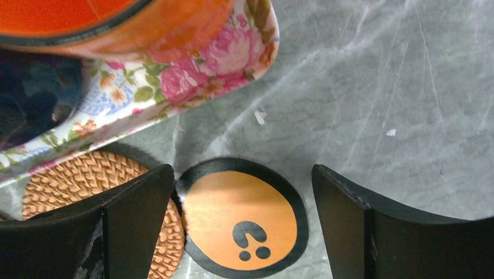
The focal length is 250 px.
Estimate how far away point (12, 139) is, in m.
0.12
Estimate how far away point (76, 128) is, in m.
0.15
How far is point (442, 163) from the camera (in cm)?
14.8
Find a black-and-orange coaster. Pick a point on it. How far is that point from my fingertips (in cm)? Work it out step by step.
Where the fingertips would meet: pixel (241, 170), depth ≈ 14.9 cm
Black-and-orange coaster: pixel (244, 216), depth ≈ 16.0 cm
Ahead = object depth - fingertip depth = 16.0 - 14.9 = 1.1 cm
Right of the fingertips ≈ 0.1 cm
Down from the fingertips ≈ 3.1 cm
Distance = √(ahead² + right² + down²) = √(1.1² + 0.1² + 3.1²) = 3.3 cm
